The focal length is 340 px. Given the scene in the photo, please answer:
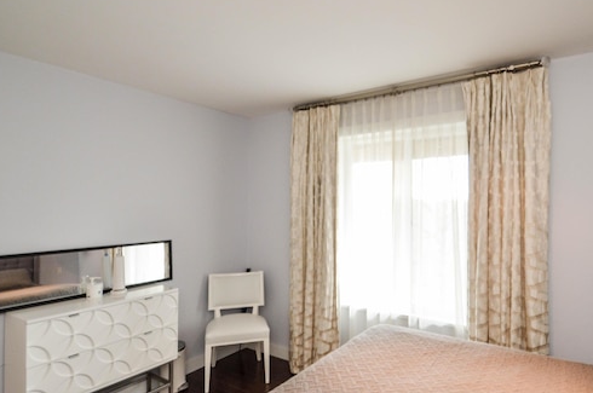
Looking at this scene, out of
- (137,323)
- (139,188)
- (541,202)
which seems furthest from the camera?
(139,188)

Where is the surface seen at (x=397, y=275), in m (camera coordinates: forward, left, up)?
(2.88, -0.90, -0.69)

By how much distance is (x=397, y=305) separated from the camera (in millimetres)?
2886

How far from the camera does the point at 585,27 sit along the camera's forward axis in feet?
5.84

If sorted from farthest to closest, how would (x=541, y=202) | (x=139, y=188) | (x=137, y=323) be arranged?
1. (x=139, y=188)
2. (x=137, y=323)
3. (x=541, y=202)

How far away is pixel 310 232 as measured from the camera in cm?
333

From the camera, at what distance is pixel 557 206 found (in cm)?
217

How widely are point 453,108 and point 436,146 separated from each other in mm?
328

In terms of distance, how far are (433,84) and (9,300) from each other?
11.1ft

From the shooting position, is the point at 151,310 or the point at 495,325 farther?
the point at 151,310

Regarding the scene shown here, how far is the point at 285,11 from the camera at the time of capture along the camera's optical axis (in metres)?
1.80

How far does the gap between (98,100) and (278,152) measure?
1.66 meters

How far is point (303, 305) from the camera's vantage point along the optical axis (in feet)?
11.1

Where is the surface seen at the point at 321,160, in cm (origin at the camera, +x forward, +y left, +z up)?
(333, -26, 35)

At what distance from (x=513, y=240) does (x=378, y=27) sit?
167 cm

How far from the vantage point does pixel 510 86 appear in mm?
2289

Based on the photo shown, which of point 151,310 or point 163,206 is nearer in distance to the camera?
point 151,310

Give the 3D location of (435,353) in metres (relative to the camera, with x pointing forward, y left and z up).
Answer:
(1.94, -0.84, -0.95)

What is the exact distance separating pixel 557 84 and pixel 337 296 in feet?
8.03

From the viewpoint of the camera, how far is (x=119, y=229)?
2954mm

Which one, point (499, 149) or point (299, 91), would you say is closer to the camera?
point (499, 149)

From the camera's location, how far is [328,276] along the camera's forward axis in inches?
126

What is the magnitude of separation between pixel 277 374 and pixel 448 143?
8.80 ft
